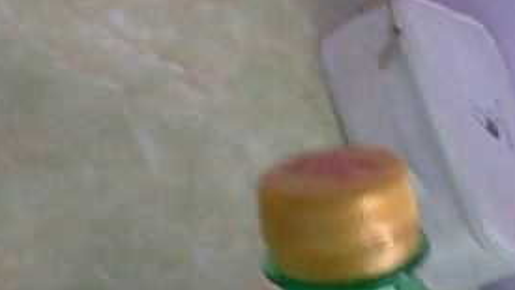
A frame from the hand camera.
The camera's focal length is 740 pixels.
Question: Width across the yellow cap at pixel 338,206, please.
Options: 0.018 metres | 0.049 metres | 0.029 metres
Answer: 0.029 metres

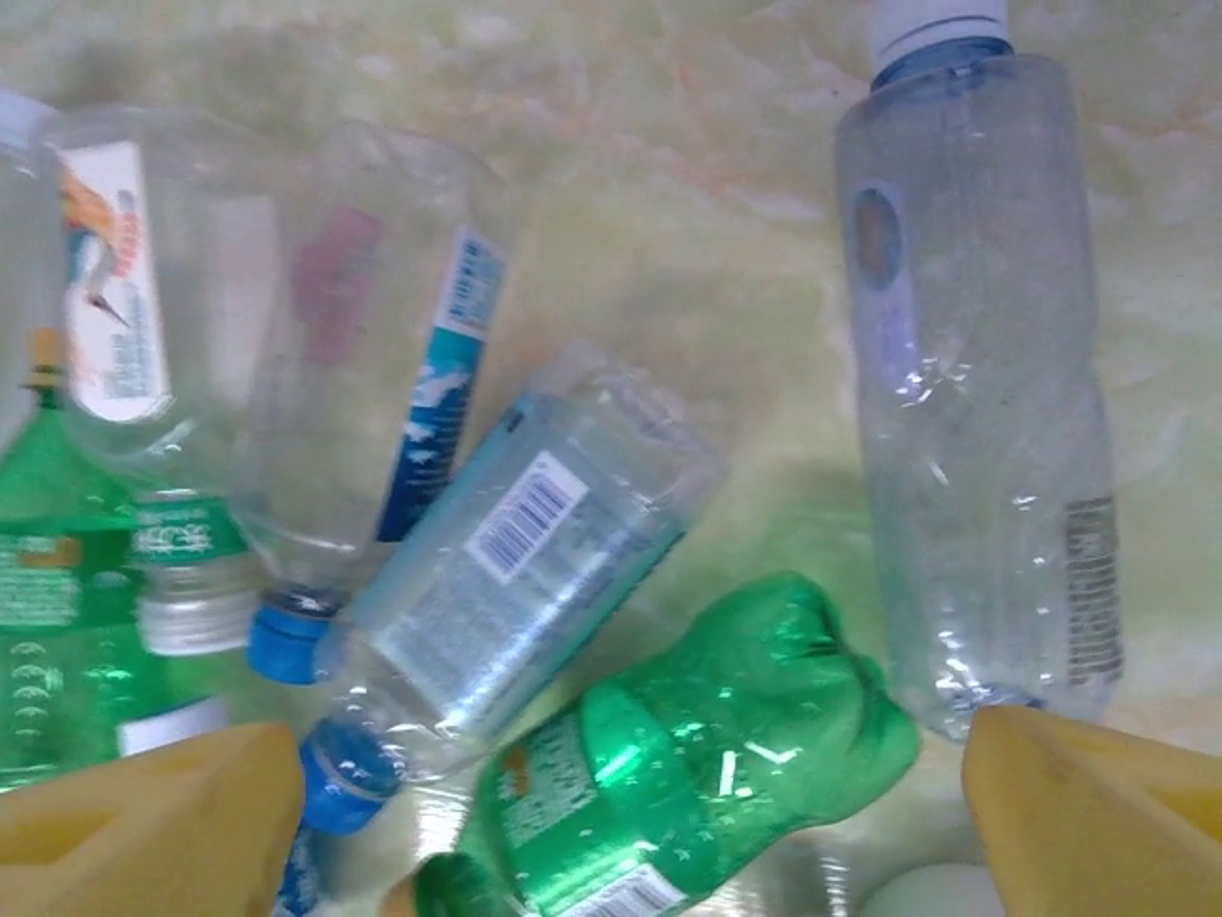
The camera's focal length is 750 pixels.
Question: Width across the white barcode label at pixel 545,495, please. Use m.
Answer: 0.015 metres.

